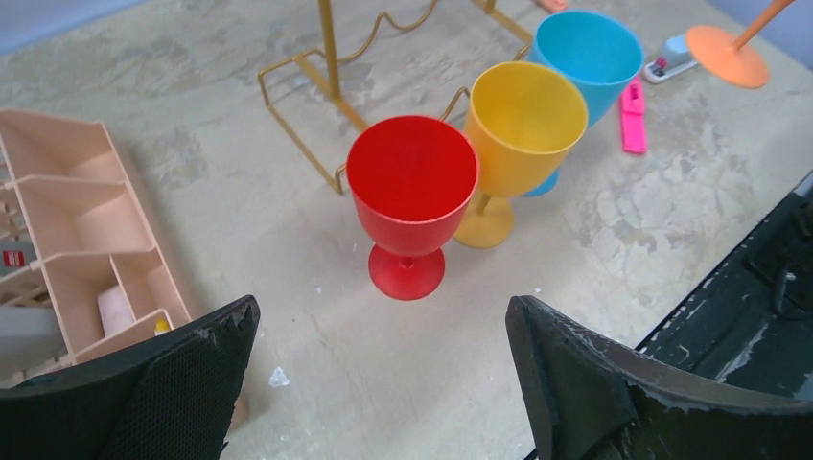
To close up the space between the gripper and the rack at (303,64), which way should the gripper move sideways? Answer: left
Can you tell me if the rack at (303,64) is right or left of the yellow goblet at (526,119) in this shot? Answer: left
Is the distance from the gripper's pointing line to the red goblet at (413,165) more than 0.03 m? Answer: yes
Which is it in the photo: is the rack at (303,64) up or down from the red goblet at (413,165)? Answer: up
